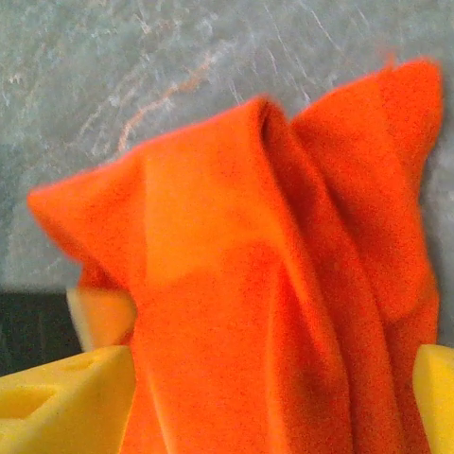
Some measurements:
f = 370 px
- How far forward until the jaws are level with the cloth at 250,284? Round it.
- 5 cm.
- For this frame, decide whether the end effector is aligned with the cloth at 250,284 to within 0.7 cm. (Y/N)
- N.
